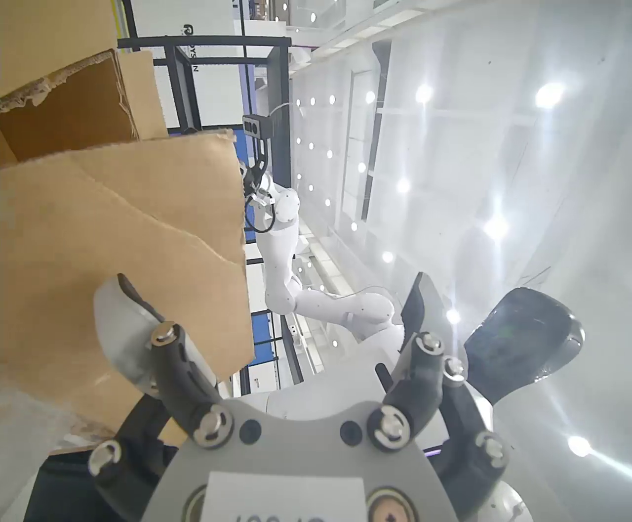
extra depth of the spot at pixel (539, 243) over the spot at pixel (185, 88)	261.6 cm
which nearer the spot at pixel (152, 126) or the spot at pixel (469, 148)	the spot at pixel (152, 126)
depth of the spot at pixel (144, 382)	8.3 cm
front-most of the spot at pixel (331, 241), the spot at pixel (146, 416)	the spot at pixel (146, 416)
